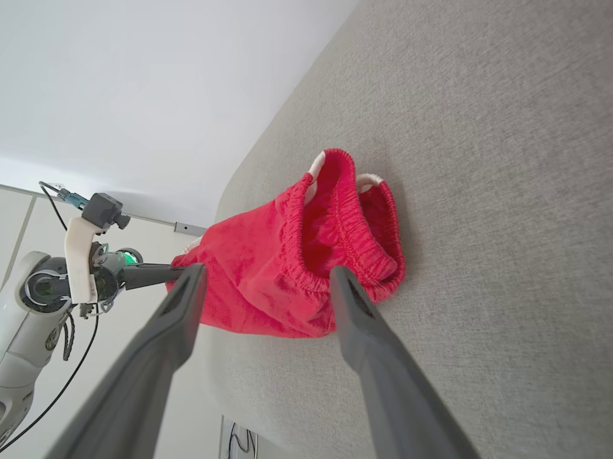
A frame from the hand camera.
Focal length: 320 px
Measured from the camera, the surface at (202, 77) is 70.2 cm away.
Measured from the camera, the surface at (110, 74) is 67.8 cm away.
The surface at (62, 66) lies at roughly 64.6 cm from the camera.
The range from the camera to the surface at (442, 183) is 18.0 cm.
